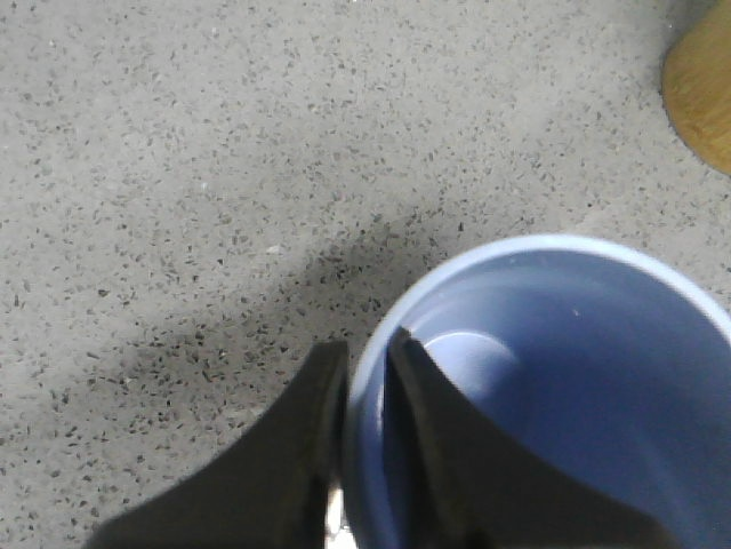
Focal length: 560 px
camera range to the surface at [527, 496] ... 6.6 cm
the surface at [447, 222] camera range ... 22.0 cm
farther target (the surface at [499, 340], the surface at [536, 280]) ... the surface at [499, 340]
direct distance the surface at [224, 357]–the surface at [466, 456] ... 13.8 cm
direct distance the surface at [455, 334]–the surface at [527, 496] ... 12.2 cm
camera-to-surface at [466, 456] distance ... 7.5 cm
